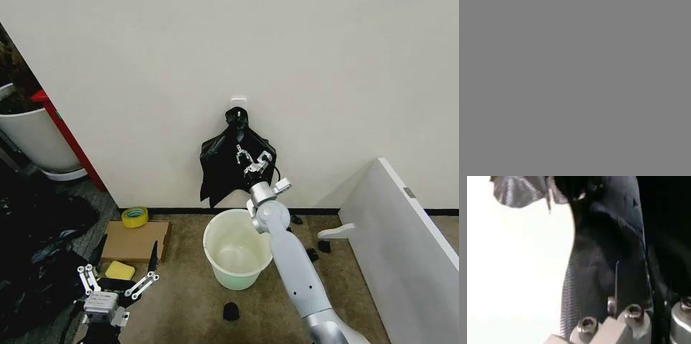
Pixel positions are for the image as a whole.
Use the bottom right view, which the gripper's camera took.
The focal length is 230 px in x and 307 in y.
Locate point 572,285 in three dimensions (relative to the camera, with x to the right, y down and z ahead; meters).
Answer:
(-0.003, 0.011, 0.134)

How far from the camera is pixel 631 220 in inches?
4.86

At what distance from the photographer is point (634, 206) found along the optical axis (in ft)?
0.390

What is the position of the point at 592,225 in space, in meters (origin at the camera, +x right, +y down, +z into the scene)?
(0.008, -0.015, 0.137)

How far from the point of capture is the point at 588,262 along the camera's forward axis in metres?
0.134

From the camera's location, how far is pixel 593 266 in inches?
5.24

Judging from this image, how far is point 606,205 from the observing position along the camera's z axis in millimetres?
132

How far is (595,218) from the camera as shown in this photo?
13.7cm

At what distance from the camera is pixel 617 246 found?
13.1cm

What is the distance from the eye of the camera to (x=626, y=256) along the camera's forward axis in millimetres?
127

